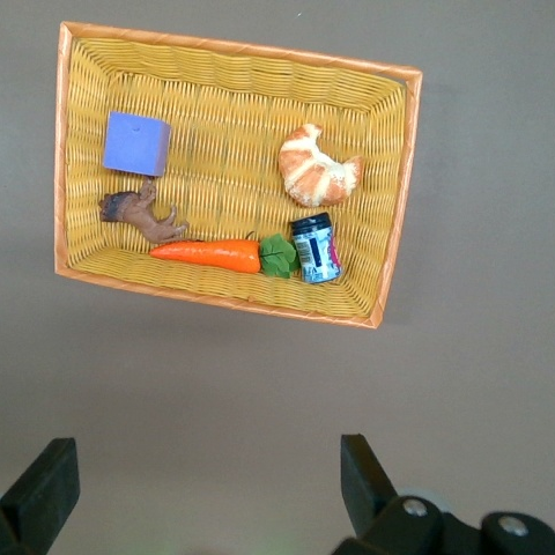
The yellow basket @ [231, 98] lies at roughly 54 cm from the camera.
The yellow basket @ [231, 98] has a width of 39 cm.
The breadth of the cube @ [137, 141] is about 7 cm.
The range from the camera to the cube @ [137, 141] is 51 cm.
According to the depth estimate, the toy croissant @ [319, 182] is 51 cm from the camera.
